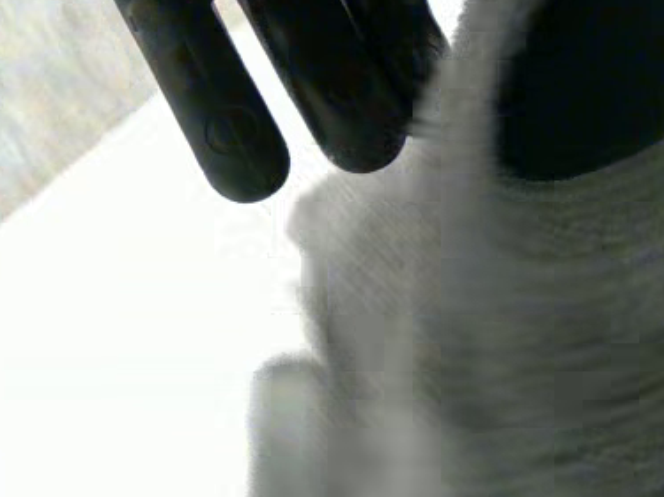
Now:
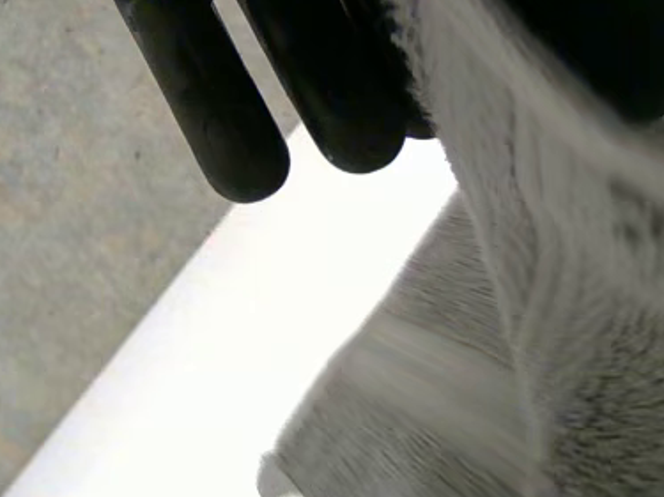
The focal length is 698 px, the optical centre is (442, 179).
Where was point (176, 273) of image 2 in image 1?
[90, 149]
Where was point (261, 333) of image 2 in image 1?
[141, 234]
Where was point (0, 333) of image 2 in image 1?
out of view
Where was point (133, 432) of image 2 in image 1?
out of view
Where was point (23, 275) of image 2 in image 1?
out of view
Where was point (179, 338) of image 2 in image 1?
[68, 220]
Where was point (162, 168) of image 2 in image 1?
[93, 34]
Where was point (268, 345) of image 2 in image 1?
[143, 250]
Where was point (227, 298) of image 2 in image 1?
[125, 188]
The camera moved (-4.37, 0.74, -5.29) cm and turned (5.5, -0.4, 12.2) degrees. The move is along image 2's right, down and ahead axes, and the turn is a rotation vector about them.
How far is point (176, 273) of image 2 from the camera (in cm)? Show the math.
Match in image 1: (90, 149)
Lens distortion: small
Without the rotation = (90, 149) rotated by (-5.5, 0.4, -12.2) degrees = (103, 290)
Shift in x = 103 − 176 = -73 px
Pixels from centre = 103 − 442 = -339 px
Depth = (focal length × move right − pixels from centre × move ahead) ÷ shift = (698 × (-4.37) − (-339) × (-5.29)) ÷ (-73) = (-3050.26 − 1793.31) ÷ (-73) = -4843.57 ÷ (-73) = 66.4 cm
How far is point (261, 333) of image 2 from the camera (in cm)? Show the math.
Match in image 1: (141, 234)
Lens distortion: small
Without the rotation = (141, 234) rotated by (-5.5, 0.4, -12.2) degrees = (168, 365)
Shift in x = 168 − 261 = -93 px
Pixels from centre = 168 − 442 = -274 px
Depth = (focal length × move right − pixels from centre × move ahead) ÷ shift = (698 × (-4.37) − (-274) × (-5.29)) ÷ (-93) = (-3050.26 − 1449.46) ÷ (-93) = -4499.72 ÷ (-93) = 48.4 cm
